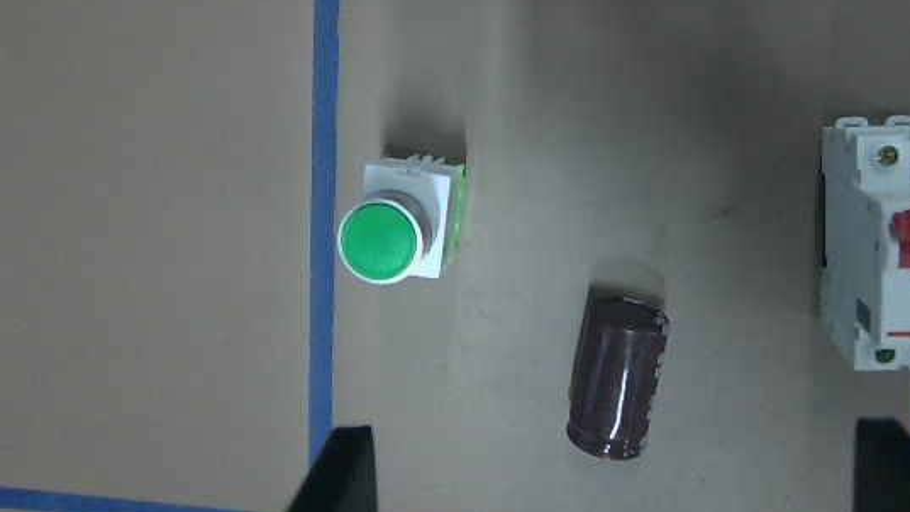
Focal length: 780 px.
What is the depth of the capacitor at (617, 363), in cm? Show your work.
Physical size ≈ 5.6 cm
Endpoints: (599, 455), (631, 299)
Apparent size = √((631 - 599)² + (455 - 299)²) = 159 px
Distance = focal length × physical size / apparent size = 780 × 5.6 / 159 = 27.5 cm
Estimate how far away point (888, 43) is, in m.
0.276
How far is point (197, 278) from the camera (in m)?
0.309
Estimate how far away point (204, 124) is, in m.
0.299
